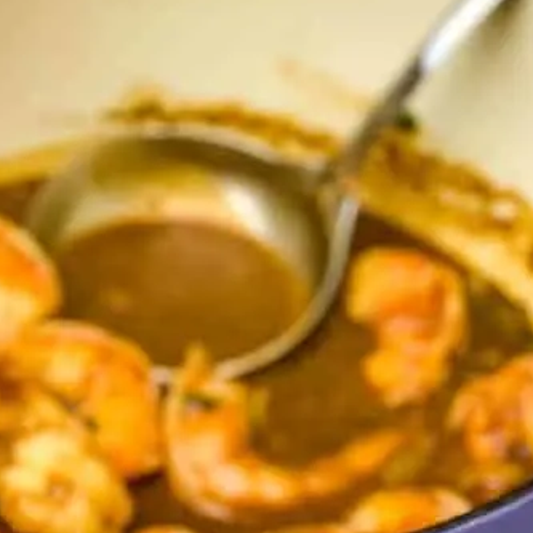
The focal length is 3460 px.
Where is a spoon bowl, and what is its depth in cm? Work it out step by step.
Pixel: (210, 199)
Edge pixels: (60, 170), (344, 253)
Span in the image = sqrt((344 - 60)^2 + (253 - 170)^2) = 296 px
True span: about 7.6 cm
Depth = focal length * true span / span in the image = 3460 * 7.6 / 296 = 88.8 cm
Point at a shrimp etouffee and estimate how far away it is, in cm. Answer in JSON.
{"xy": [87, 412], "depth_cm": 80.2}
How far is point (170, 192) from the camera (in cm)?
88.7
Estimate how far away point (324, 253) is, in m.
0.873
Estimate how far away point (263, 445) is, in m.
0.817
